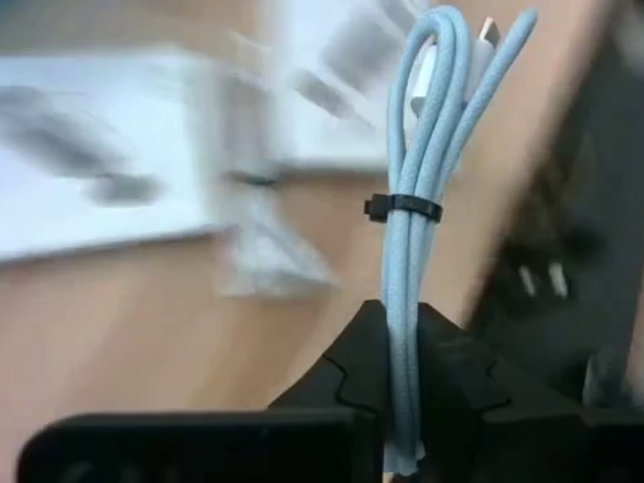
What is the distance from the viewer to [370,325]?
88 mm

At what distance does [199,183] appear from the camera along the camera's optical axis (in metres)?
0.20

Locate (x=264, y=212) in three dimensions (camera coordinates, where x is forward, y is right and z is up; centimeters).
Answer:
(20.2, -2.6, 1.3)

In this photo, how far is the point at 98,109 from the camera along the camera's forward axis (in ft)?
0.65

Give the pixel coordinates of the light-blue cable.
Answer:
(428, 148)

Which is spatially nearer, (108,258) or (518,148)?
(108,258)

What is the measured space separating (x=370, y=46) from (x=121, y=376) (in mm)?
190

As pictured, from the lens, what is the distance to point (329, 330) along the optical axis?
0.20 meters

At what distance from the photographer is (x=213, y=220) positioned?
0.20 metres

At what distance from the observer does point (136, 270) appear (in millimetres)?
190

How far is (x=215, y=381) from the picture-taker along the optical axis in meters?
0.19

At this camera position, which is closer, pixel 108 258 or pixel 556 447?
pixel 556 447

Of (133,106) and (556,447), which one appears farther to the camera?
(133,106)

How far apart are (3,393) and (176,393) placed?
0.06 m

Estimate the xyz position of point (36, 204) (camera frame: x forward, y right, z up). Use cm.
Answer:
(18.8, -11.7, 1.5)

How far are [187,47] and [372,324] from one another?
0.18m

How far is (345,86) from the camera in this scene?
0.21 metres
